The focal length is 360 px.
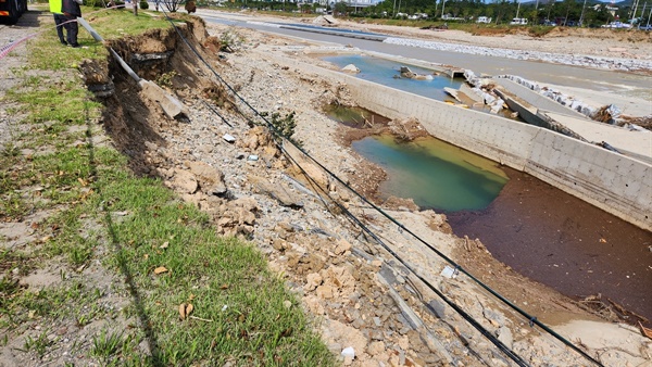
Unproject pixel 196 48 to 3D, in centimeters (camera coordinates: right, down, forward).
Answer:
(-696, -725, 1939)

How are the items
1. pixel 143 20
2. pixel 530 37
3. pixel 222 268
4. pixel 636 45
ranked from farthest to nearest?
1. pixel 530 37
2. pixel 636 45
3. pixel 143 20
4. pixel 222 268

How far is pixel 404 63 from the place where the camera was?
3934cm

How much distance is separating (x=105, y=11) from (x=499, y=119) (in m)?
20.3

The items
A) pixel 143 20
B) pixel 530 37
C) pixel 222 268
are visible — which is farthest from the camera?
pixel 530 37

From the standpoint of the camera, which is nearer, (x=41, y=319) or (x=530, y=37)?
(x=41, y=319)

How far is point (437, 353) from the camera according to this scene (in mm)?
5145

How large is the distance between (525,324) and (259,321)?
6699 mm

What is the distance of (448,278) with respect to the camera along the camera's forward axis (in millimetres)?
8789

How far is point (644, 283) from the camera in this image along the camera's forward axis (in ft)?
34.7

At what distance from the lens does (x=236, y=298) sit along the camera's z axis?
4.28 m

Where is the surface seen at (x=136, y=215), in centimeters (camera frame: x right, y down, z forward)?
(-271, 46, 517)

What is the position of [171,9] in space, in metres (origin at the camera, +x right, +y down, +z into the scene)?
(-10.26, -11.56, 23.97)

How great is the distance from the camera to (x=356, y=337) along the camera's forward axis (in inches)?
181

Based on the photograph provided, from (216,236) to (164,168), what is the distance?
3.18 metres

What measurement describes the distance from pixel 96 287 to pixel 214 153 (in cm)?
680

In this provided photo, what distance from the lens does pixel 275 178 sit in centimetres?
1044

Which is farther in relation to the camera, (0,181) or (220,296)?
(0,181)

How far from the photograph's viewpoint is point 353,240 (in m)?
8.30

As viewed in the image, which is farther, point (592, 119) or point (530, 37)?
point (530, 37)

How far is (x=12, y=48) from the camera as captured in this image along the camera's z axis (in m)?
10.4

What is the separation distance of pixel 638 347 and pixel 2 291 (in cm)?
1124

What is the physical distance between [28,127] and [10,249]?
3.35 metres
